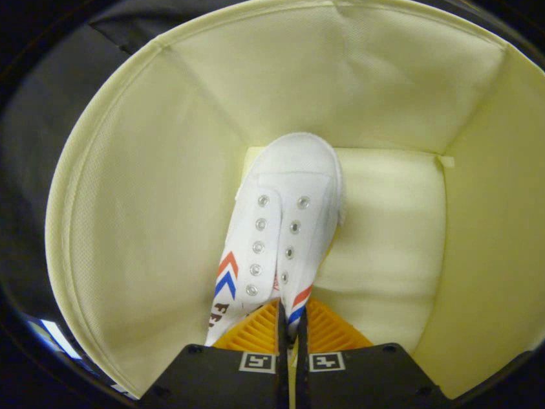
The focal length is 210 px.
### So which is further, the box floor located at (394,242) or pixel (252,140)? Tell me briefly.
The farther one is pixel (252,140).

### What's the distance from my viewpoint to pixel (450,132)? Tell me briefly.
Roughly 0.108 m.

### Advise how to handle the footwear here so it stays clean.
Grip it gently with clean fingers, since its white fabric could easily show dirt.

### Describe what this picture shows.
A gripper with orange fingers is at a white sneaker without laces inside a pale yellow fabric bin.

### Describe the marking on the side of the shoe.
Red and blue chevron stripes

### I'd like the distance from the camera to pixel (314,131). Tell me briefly.
Maybe 0.163 m.

